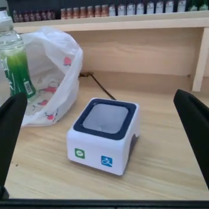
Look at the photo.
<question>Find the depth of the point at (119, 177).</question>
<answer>about 29.4 centimetres</answer>
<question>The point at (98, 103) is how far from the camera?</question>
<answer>about 35.1 centimetres</answer>
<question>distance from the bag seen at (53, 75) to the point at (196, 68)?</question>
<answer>about 40.5 centimetres</answer>
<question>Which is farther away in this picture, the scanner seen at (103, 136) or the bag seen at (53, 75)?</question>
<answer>the bag</answer>
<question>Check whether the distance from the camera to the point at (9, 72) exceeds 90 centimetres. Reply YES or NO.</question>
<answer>NO</answer>
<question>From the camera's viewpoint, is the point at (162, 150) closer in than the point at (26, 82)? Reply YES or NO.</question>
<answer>YES</answer>
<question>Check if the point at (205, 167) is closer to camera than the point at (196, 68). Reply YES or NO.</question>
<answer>YES</answer>
